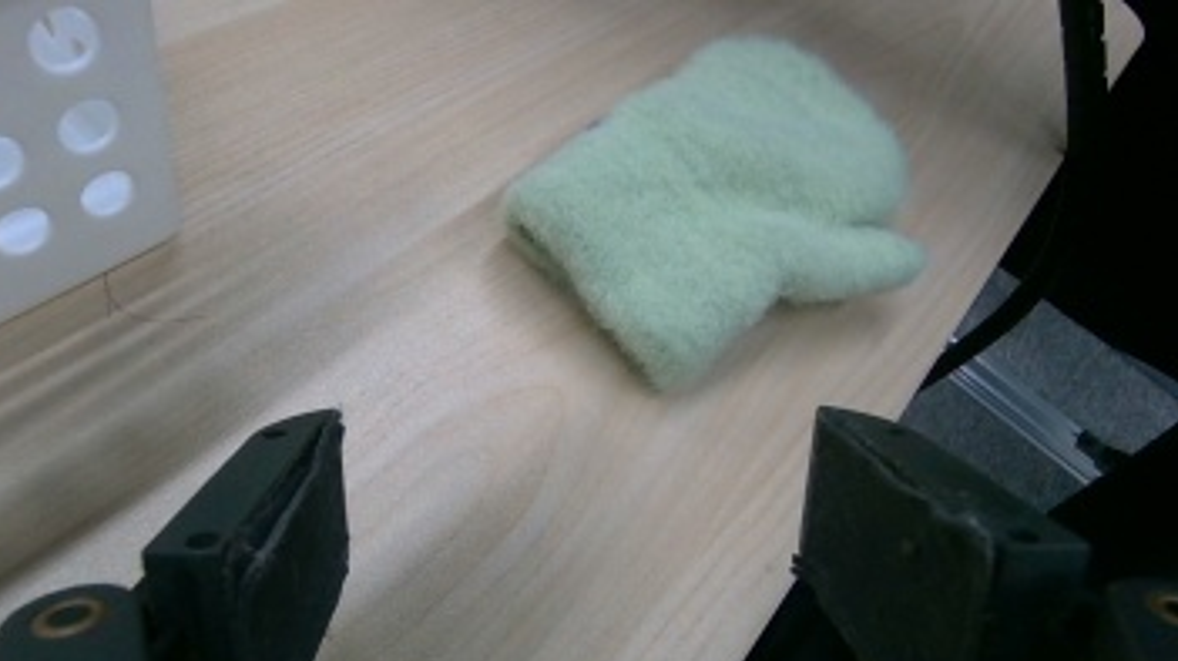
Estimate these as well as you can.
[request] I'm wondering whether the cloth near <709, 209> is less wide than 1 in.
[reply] Nope.
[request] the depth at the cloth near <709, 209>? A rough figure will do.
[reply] About 6 in.
